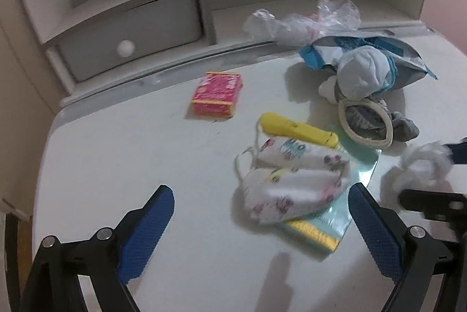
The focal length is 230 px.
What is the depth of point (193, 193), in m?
0.176
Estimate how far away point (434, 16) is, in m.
0.668
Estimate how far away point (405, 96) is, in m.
0.244
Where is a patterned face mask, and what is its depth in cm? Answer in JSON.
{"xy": [295, 178], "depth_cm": 14.7}
